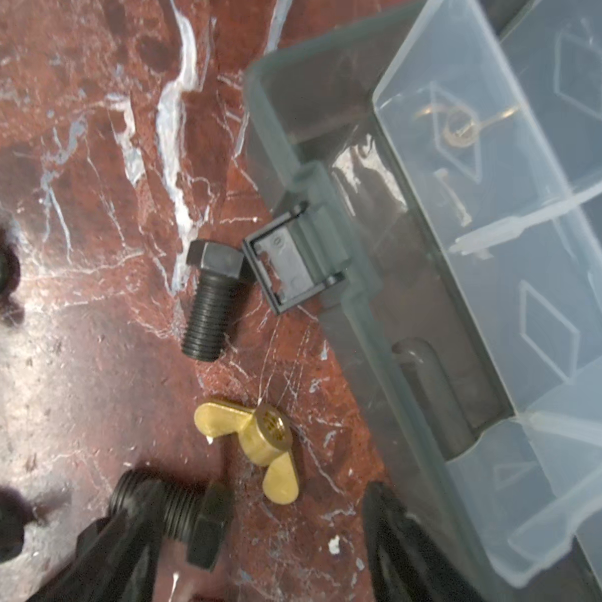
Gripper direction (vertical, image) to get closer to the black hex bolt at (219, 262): up.
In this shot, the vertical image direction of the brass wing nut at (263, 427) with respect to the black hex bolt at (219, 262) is down.
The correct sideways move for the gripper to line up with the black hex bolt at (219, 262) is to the left.
